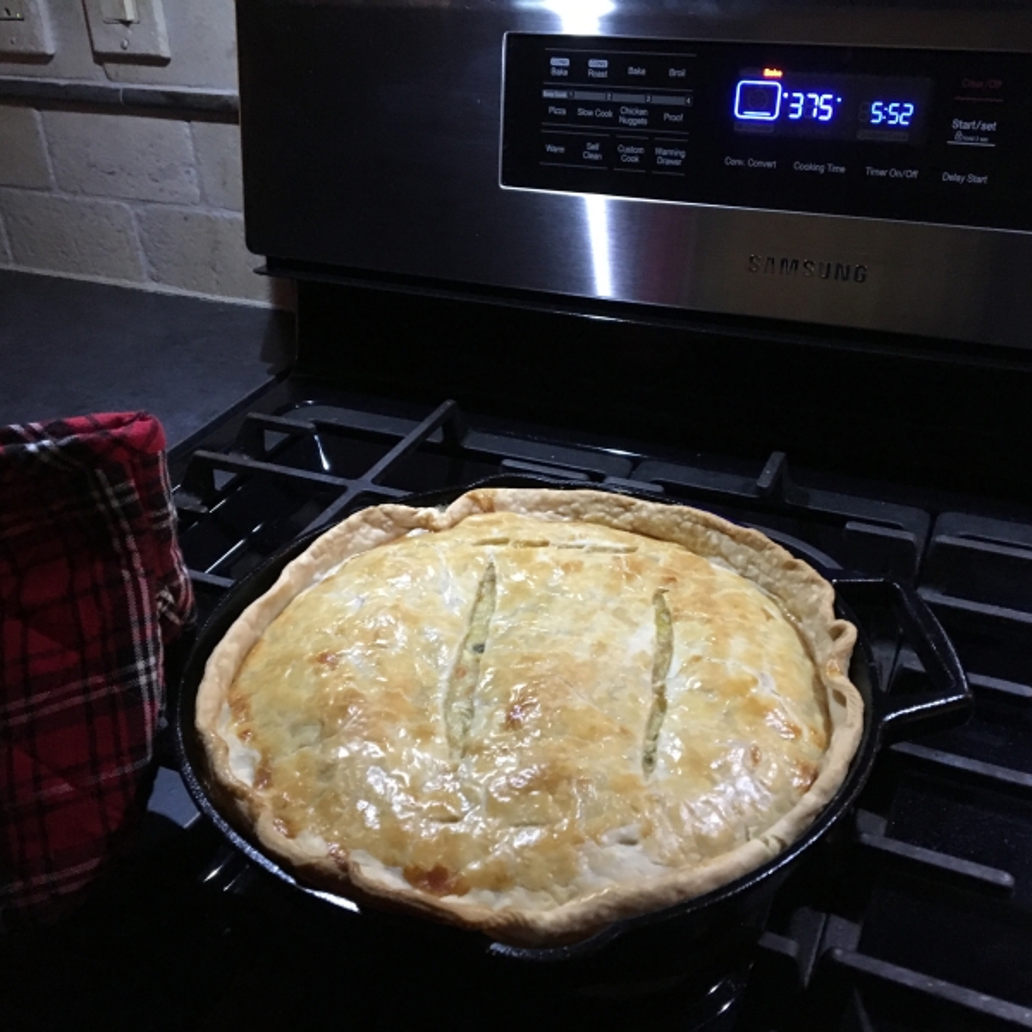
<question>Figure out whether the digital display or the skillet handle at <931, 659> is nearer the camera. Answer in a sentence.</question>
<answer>The skillet handle sits closer.</answer>
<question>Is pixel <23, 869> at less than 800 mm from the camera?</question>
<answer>Yes</answer>
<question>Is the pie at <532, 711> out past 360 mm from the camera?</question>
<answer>Yes</answer>
